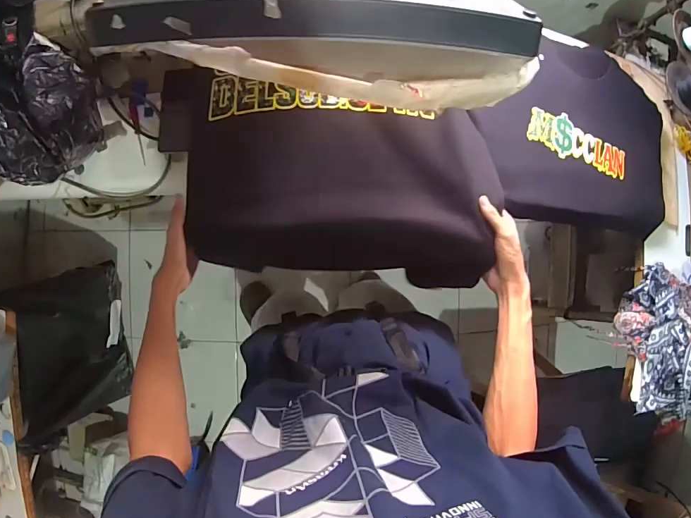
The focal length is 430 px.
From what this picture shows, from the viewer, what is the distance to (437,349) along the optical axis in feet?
1.832

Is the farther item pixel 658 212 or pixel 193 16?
pixel 658 212

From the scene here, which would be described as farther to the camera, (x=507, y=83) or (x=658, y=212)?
(x=658, y=212)

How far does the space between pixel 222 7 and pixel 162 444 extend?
42.1cm

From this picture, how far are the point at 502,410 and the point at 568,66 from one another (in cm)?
71.7

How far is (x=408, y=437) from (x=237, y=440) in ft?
0.522

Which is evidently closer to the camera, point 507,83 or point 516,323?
point 507,83

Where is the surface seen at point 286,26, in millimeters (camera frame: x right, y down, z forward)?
(-40, -174, 288)

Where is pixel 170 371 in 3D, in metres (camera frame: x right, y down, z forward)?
(-0.209, 0.142, 0.486)

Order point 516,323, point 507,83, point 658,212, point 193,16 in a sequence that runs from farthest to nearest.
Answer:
point 658,212, point 516,323, point 507,83, point 193,16

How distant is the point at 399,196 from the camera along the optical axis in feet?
1.946

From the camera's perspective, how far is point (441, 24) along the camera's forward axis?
0.293 m

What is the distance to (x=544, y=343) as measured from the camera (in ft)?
5.304

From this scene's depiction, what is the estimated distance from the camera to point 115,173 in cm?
73.1

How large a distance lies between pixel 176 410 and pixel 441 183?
448mm

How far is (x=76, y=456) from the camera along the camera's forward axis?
4.568 ft

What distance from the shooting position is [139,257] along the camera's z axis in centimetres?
146.8

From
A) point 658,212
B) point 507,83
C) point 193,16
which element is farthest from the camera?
point 658,212

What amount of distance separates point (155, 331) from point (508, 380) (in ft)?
1.498

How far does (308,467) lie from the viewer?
0.327 meters

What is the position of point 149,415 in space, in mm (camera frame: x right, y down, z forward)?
(-211, 181, 426)

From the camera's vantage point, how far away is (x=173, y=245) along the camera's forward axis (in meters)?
0.584

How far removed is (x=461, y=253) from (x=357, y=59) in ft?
1.102
